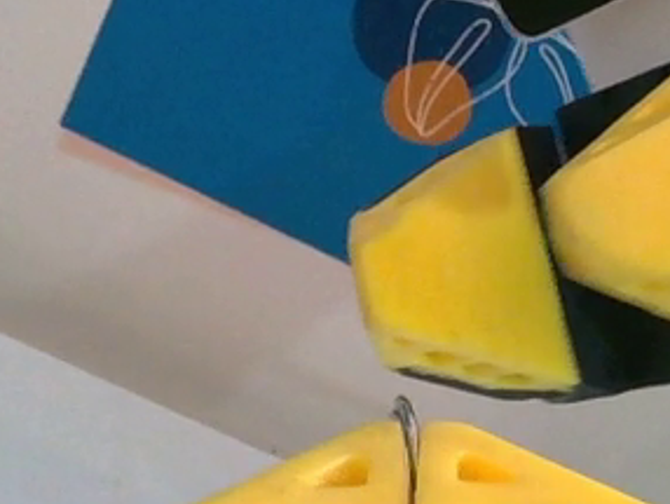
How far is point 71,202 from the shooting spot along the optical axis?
0.69m

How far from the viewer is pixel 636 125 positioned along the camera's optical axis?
0.437 feet

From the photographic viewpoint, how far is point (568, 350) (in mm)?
192

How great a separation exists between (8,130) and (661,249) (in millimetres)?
625

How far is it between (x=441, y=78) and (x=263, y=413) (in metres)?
0.29

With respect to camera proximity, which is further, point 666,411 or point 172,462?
point 666,411

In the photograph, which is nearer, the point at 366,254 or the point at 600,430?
the point at 366,254

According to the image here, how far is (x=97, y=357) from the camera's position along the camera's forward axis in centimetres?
73.1

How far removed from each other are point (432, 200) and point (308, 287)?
522 mm

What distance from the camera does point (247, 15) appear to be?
2.074 ft

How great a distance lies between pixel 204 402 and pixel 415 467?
0.67 metres

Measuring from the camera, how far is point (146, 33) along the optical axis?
643mm

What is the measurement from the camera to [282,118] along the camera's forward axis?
2.151 ft

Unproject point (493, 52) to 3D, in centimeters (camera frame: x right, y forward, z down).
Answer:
(11.0, 62.7, -13.9)

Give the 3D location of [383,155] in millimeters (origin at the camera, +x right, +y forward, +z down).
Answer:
(35, 659, -70)

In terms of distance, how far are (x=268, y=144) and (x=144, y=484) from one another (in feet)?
0.78

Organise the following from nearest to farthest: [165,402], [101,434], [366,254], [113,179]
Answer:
[366,254] → [101,434] → [113,179] → [165,402]

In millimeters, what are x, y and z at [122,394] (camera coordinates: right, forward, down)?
(-143, 655, 95)

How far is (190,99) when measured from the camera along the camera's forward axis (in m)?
0.66

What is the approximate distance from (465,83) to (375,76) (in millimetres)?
63

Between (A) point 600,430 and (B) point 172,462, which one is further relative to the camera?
(A) point 600,430

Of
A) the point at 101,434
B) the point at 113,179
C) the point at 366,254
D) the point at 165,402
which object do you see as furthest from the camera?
the point at 165,402

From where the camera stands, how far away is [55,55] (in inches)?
25.74
